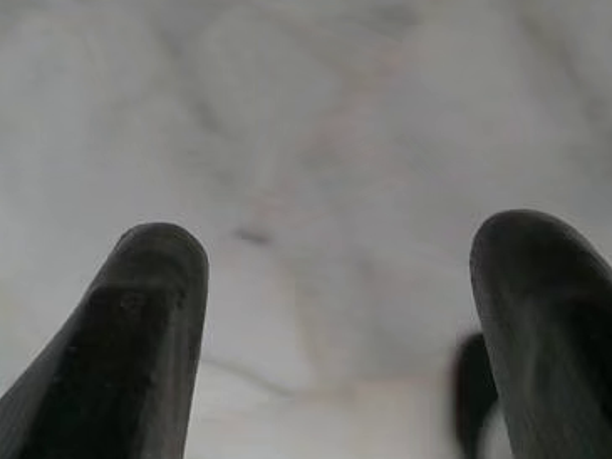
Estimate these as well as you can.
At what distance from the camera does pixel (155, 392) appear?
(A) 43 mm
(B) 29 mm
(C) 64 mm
C
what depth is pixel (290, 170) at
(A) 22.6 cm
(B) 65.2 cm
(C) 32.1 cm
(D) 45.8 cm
B
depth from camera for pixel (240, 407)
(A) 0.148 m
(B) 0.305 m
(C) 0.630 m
C
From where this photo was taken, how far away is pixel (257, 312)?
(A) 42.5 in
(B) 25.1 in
B
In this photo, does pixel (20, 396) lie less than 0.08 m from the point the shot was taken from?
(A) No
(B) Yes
B
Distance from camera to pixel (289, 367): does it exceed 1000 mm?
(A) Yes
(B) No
B
